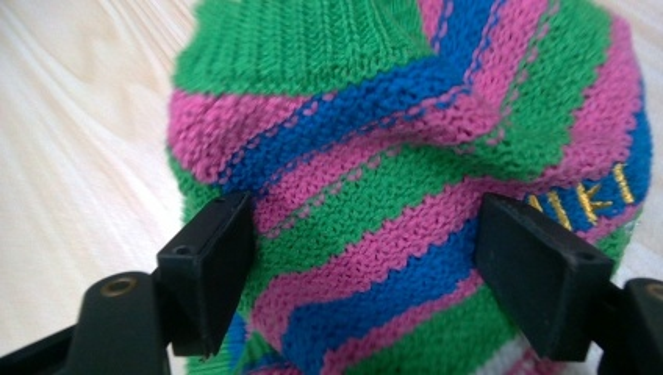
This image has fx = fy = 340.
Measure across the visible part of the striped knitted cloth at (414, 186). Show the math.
True size ≈ 11.4 cm
Endpoints: (180, 186), (646, 186)
Size in pixels = 646 - 180 = 466 px
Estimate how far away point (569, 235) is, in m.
0.067
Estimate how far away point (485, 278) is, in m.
0.086
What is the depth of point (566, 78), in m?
0.083
